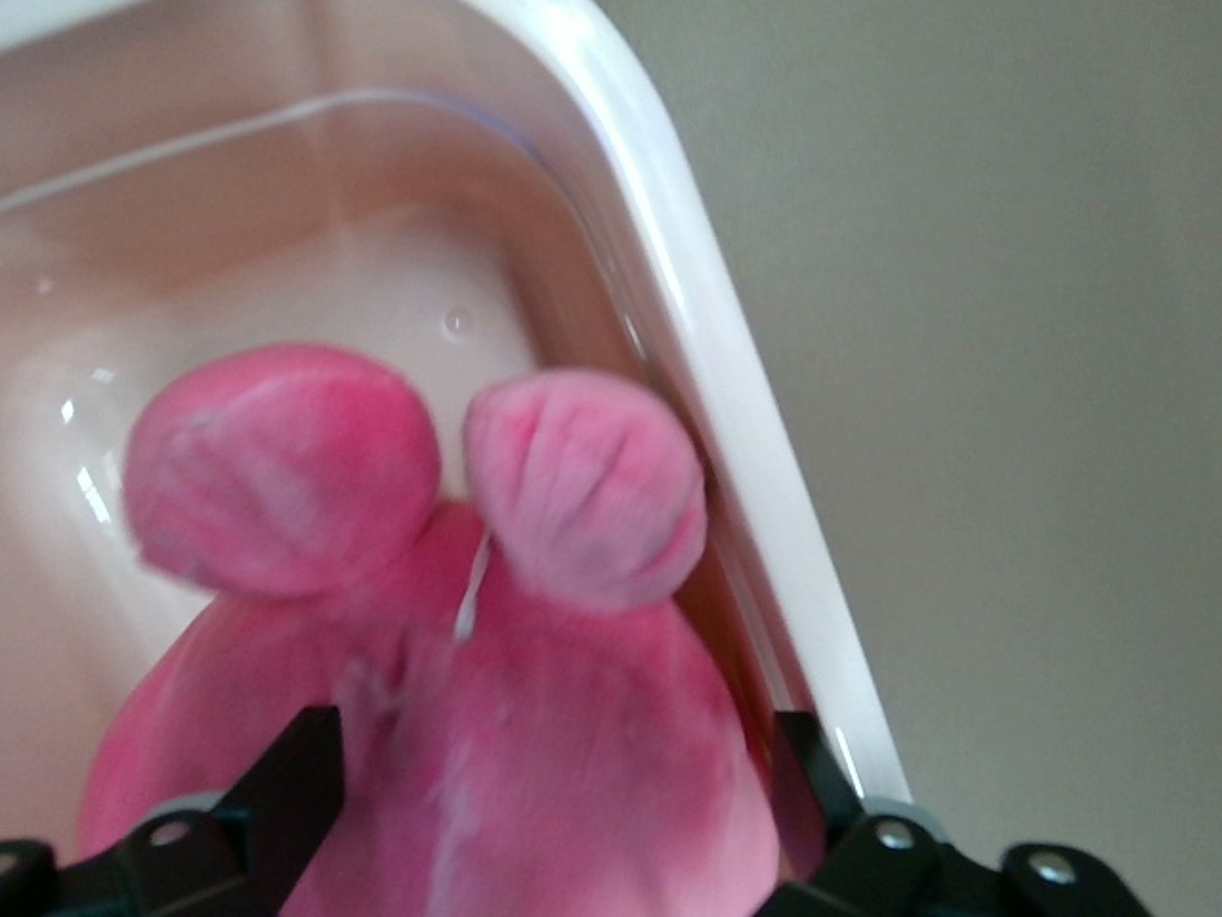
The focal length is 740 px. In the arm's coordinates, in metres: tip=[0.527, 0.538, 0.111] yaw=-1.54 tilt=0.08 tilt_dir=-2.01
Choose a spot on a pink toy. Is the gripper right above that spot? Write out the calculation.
Pink toy: pixel (548, 763)
Spot straight below the gripper: (567, 730)
Offset right in the image ~ -0.004 m
Offset up in the image ~ -0.005 m
Image right, in the arm's axes = (cos(yaw), sin(yaw)) = (cos(-1.54), sin(-1.54)) = (0.031, -1.000)
Image up, in the arm's axes = (-sin(yaw), cos(yaw)) = (1.000, 0.031)
Move = offset right * image right + offset up * image up = -0.004 * (0.031, -1.000) + (-0.005) * (1.000, 0.031) = (-0.005, 0.004) m
New position = tip + move = (0.527, 0.538) + (-0.005, 0.004) = (0.522, 0.542) m
Length of the move = sqrt((-0.005)**2 + 0.004**2) = 0.006 m
Lined up (within 0.02 m)? 0.006 < 0.02, so yes
